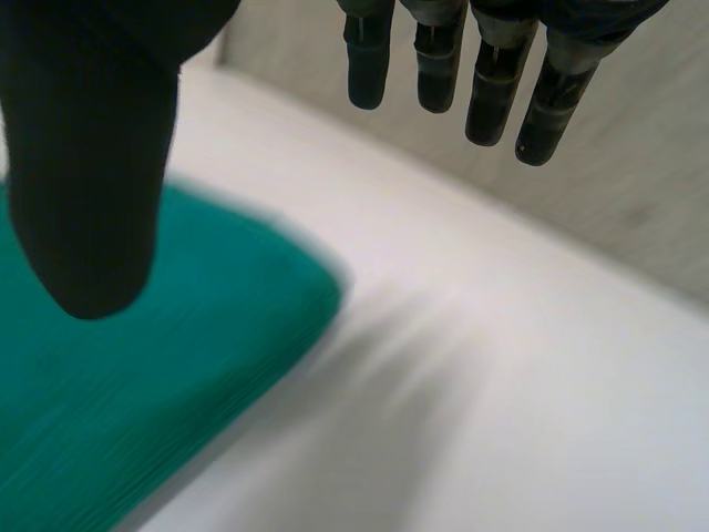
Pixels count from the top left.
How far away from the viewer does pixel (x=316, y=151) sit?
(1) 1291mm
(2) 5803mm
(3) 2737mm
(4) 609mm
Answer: 4
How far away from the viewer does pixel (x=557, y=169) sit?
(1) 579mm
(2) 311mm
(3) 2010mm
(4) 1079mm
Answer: 1
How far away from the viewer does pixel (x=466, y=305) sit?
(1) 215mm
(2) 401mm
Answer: 2
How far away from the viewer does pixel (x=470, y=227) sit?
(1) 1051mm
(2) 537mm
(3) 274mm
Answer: 2
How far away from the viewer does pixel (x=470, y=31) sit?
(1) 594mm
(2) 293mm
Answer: 1
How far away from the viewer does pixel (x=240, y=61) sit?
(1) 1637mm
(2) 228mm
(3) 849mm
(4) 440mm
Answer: 3
